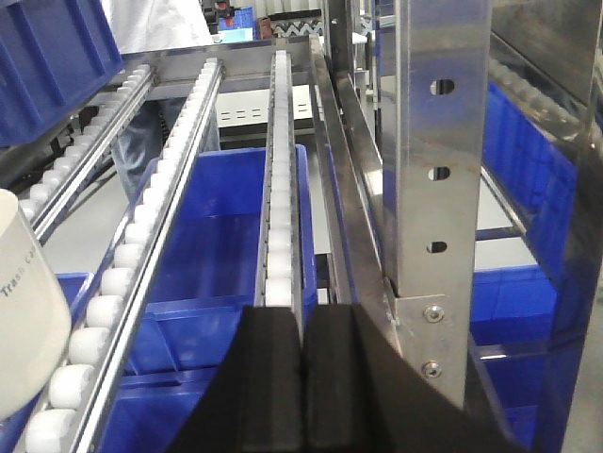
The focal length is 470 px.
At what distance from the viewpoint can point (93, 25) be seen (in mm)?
758

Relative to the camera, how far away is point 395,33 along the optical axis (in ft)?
0.789

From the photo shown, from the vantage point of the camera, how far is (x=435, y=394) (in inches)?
3.13

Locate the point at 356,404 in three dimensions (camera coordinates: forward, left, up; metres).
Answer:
(0.084, -0.010, -0.035)

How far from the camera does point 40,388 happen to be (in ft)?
1.055

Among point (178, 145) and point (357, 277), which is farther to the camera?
point (178, 145)

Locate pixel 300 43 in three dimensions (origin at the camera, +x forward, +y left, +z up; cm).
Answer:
(92.0, 0.3, 32.6)

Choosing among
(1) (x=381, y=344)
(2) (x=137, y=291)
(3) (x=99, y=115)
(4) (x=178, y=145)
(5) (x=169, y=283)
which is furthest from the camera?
(5) (x=169, y=283)

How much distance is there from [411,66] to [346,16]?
604 millimetres

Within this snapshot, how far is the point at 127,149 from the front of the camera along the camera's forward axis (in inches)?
56.06

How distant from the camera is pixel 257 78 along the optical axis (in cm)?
91.8

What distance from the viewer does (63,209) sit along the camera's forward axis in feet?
1.869

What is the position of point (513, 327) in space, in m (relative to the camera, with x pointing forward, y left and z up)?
(1.005, -0.450, -0.250)

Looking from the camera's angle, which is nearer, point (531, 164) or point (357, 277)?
point (357, 277)

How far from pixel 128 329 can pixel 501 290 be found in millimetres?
818

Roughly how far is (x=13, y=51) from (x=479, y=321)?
95.7 cm

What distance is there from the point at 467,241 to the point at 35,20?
0.617m

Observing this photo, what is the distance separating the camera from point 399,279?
0.301 meters

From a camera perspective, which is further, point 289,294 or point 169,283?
point 169,283

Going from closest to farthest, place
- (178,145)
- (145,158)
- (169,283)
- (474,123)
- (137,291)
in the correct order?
(474,123), (137,291), (178,145), (169,283), (145,158)

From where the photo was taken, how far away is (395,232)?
11.52 inches

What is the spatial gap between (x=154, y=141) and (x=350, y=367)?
1.478 m

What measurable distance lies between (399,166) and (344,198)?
18.3 centimetres
